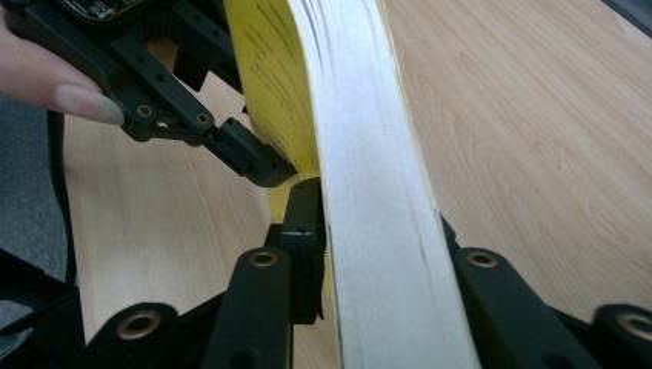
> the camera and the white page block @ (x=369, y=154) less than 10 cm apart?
yes
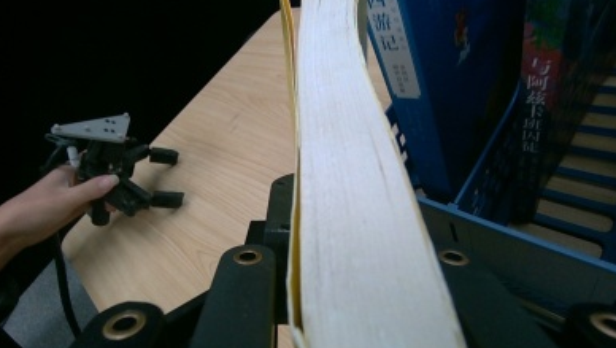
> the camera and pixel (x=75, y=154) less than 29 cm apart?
no
